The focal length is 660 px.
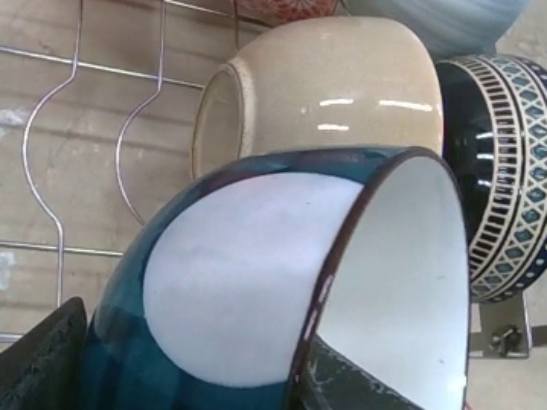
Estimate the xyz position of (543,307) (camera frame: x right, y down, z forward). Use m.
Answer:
(0.170, 0.065, 0.433)

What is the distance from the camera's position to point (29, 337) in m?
0.12

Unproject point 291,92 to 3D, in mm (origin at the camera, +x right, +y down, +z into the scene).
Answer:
(6, -39, 226)

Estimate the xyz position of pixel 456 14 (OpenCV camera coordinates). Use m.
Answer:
(0.080, -0.084, 0.296)

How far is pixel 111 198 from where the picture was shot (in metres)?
0.32

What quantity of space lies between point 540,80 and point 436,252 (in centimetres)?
12.5

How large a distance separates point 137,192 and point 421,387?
18.8 centimetres

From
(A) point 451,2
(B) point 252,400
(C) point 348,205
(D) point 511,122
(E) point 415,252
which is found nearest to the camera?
(B) point 252,400

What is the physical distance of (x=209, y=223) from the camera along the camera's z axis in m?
0.12

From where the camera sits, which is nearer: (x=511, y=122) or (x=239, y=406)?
(x=239, y=406)

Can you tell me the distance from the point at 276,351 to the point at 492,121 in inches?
7.19

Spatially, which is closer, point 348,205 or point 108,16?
point 348,205

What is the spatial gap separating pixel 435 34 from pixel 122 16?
159mm

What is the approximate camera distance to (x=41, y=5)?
32.1cm

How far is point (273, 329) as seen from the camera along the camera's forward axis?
105mm

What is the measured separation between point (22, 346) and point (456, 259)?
0.12 m

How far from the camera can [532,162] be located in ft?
0.83

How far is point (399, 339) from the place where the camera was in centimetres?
17.9

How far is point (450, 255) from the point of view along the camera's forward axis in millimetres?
182

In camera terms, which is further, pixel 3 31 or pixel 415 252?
pixel 3 31

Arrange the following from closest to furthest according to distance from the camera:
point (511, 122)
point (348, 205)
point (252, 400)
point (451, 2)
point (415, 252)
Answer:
1. point (252, 400)
2. point (348, 205)
3. point (415, 252)
4. point (511, 122)
5. point (451, 2)

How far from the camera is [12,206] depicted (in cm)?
29.3

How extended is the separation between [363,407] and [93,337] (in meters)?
0.06
